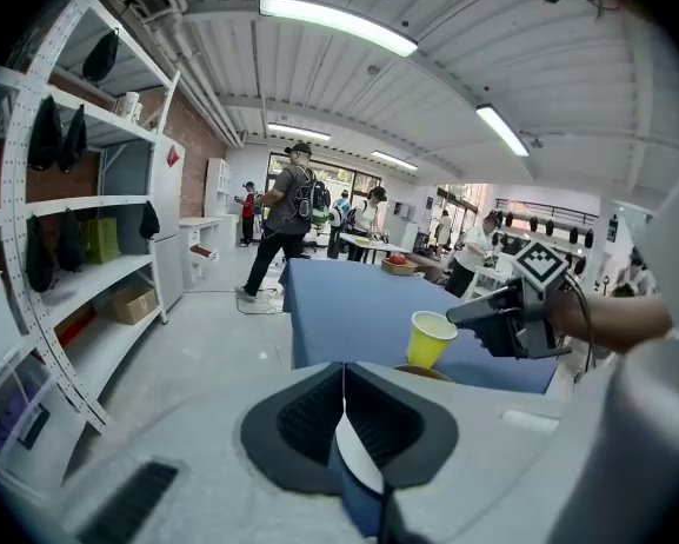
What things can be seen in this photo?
A cup, a table with a blue cover, shelves with black bags, a cardboard box, ceiling lights, grippers and several people.
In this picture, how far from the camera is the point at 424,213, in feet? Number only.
17.8
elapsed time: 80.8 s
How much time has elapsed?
80.8 s
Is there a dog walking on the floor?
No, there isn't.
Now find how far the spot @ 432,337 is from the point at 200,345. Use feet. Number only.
5.0
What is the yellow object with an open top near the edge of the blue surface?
A yellow cup.
